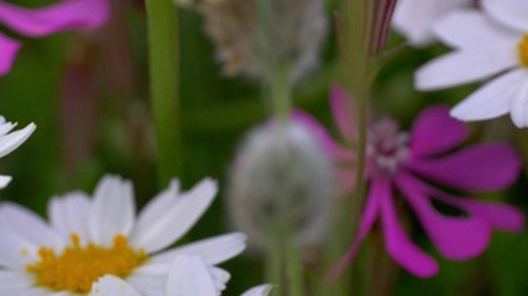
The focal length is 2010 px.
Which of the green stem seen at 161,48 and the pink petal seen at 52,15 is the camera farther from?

the pink petal

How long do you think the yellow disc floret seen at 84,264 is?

1.1 centimeters

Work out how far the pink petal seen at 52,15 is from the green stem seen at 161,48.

3.5 centimeters

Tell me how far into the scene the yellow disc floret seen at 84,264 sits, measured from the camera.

18.3 centimeters

